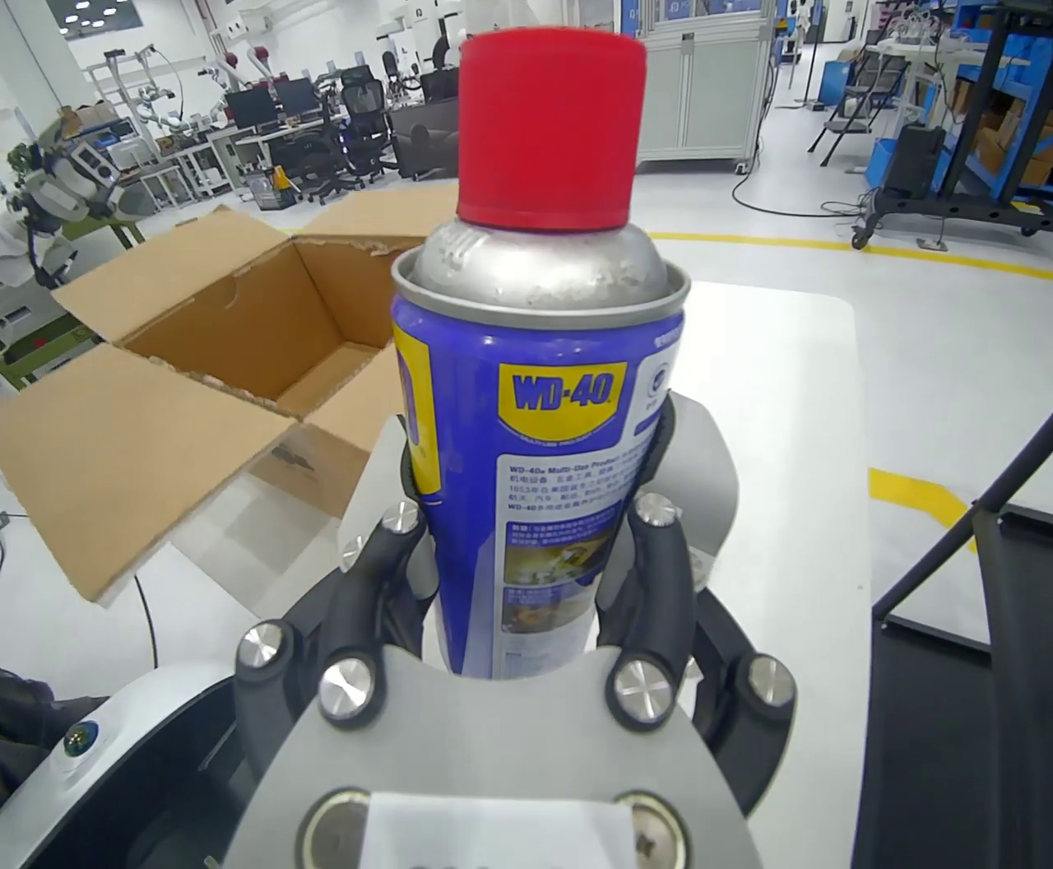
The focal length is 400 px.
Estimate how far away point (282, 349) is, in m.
0.497
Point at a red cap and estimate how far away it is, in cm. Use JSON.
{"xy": [551, 132], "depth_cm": 6.0}
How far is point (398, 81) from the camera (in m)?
3.987
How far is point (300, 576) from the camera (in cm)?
33.4
